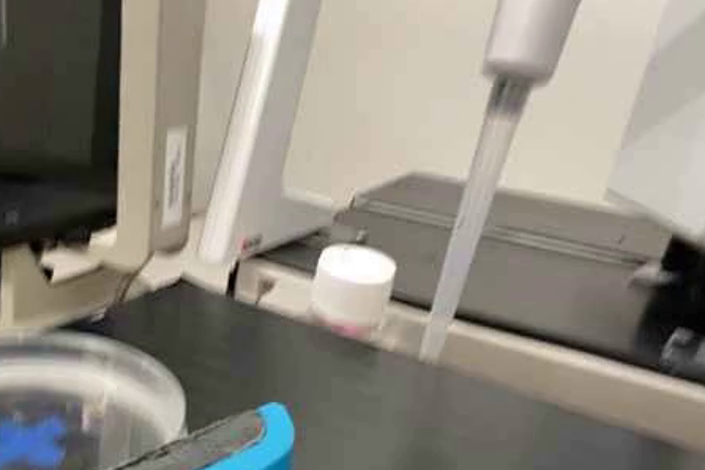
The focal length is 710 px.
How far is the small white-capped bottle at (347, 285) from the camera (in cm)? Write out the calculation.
Actual span ≈ 3.9 cm
Opposite edges: (314, 274), (389, 299)
Apparent span = √((389 - 314)² + (299 - 274)²) = 79 px
Distance = focal length × actual span / apparent span = 710 × 3.9 / 79 = 35.1 cm
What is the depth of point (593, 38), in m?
0.987
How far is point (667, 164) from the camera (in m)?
0.489
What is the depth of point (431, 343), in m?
0.363
